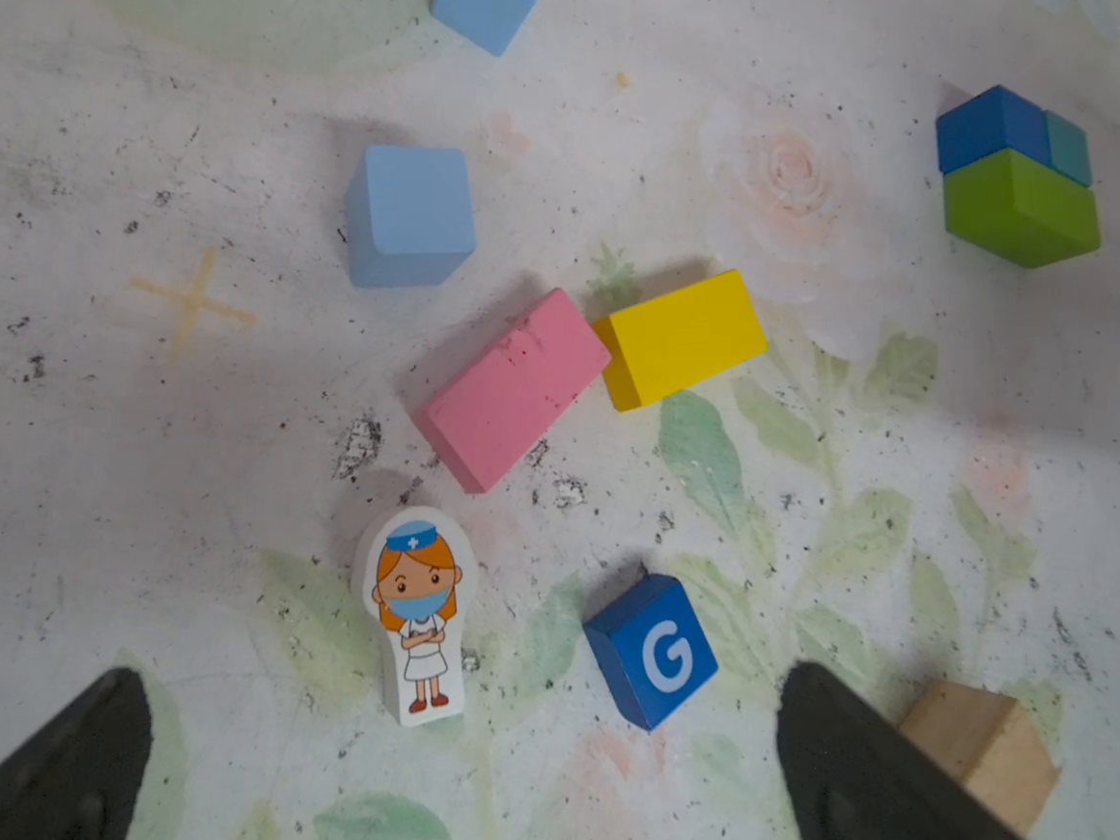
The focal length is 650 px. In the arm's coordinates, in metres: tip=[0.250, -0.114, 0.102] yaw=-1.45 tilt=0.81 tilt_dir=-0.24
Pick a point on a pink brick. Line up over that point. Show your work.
Pink brick: pixel (488, 416)
Spot straight below the gripper: (342, 632)
Error right in the image ≈ 0.037 m
Error up in the image ≈ 0.054 m
Image right, in the arm's axes = (cos(yaw), sin(yaw)) = (cos(-1.45), sin(-1.45)) = (0.121, -0.993)
Image up, in the arm's axes = (-sin(yaw), cos(yaw)) = (0.993, 0.121)
Move = error right × image right + error up × image up = 0.037 × (0.121, -0.993) + 0.054 × (0.993, 0.121) = (0.058, -0.030) m
Target = tip + move = (0.250, -0.114) + (0.058, -0.030) = (0.308, -0.144) m
Distance to move = √(0.058² + (-0.030)²) = 0.065 m
Lined up already (within 0.02 m)? 0.065 ≥ 0.02, so no
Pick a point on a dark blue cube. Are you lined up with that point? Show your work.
Dark blue cube: pixel (656, 658)
Spot straight below the gripper: (342, 632)
Error right in the image ≈ 0.090 m
Error up in the image ≈ -0.010 m
Image right, in the arm's axes = (cos(yaw), sin(yaw)) = (cos(-1.45), sin(-1.45)) = (0.121, -0.993)
Image up, in the arm's axes = (-sin(yaw), cos(yaw)) = (0.993, 0.121)
Move = error right × image right + error up × image up = 0.090 × (0.121, -0.993) + (-0.010) × (0.993, 0.121) = (0.001, -0.091) m
Target = tip + move = (0.250, -0.114) + (0.001, -0.091) = (0.251, -0.205) m
Distance to move = √(0.001² + (-0.091)²) = 0.091 m
Lined up (within 0.02 m)? 0.091 ≥ 0.02, so no
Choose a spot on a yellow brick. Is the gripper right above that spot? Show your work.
Yellow brick: pixel (675, 340)
Spot straight below the gripper: (342, 632)
Error right in the image ≈ 0.105 m
Error up in the image ≈ 0.082 m
Image right, in the arm's axes = (cos(yaw), sin(yaw)) = (cos(-1.45), sin(-1.45)) = (0.121, -0.993)
Image up, in the arm's axes = (-sin(yaw), cos(yaw)) = (0.993, 0.121)
Move = error right × image right + error up × image up = 0.105 × (0.121, -0.993) + 0.082 × (0.993, 0.121) = (0.094, -0.094) m
Target = tip + move = (0.250, -0.114) + (0.094, -0.094) = (0.344, -0.208) m
Distance to move = √(0.094² + (-0.094)²) = 0.133 m
Lined up (within 0.02 m)? 0.133 ≥ 0.02, so no
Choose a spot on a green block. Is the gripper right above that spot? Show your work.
Green block: pixel (1016, 207)
Spot straight below the gripper: (342, 632)
Error right in the image ≈ 0.281 m
Error up in the image ≈ 0.151 m
Image right, in the arm's axes = (cos(yaw), sin(yaw)) = (cos(-1.45), sin(-1.45)) = (0.121, -0.993)
Image up, in the arm's axes = (-sin(yaw), cos(yaw)) = (0.993, 0.121)
Move = error right × image right + error up × image up = 0.281 × (0.121, -0.993) + 0.151 × (0.993, 0.121) = (0.184, -0.261) m
Target = tip + move = (0.250, -0.114) + (0.184, -0.261) = (0.434, -0.375) m
Distance to move = √(0.184² + (-0.261)²) = 0.319 m
Lined up (within 0.02 m)? 0.319 ≥ 0.02, so no
